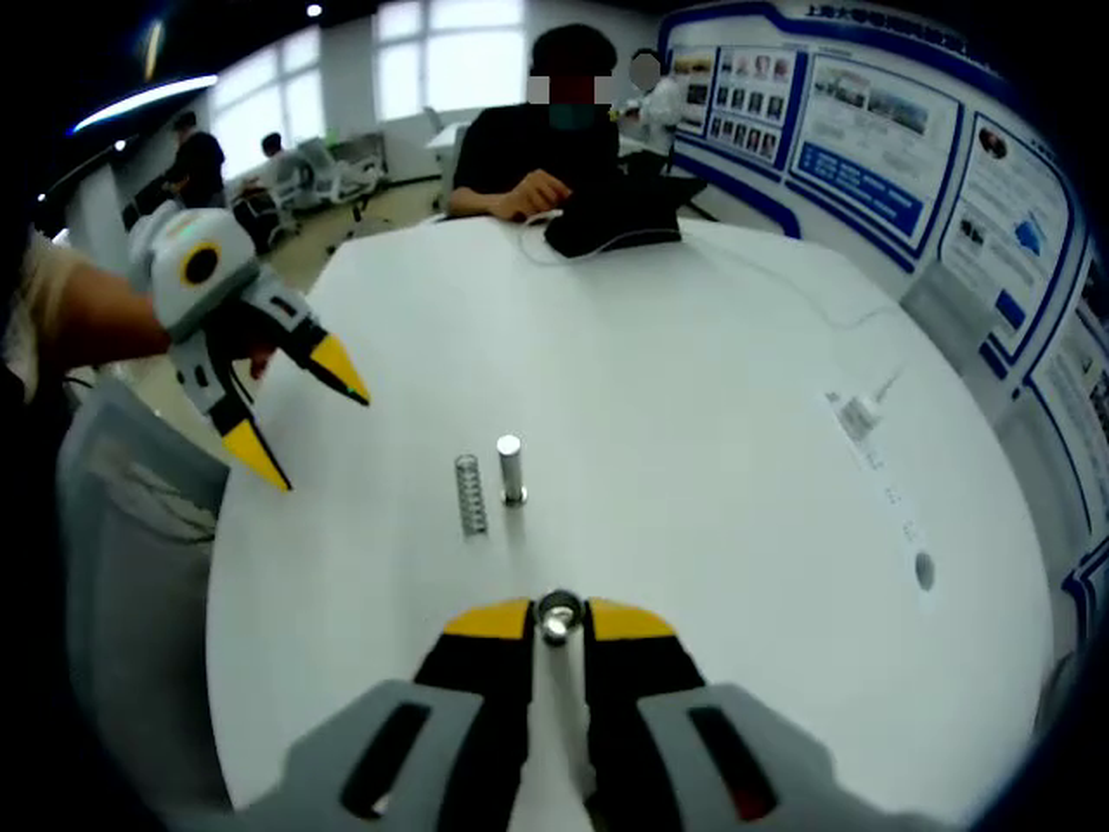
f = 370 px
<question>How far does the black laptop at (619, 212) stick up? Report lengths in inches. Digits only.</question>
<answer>4.0</answer>
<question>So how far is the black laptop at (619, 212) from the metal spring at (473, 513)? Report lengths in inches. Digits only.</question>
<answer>17.0</answer>
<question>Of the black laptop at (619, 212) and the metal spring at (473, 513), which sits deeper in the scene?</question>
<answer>black laptop</answer>
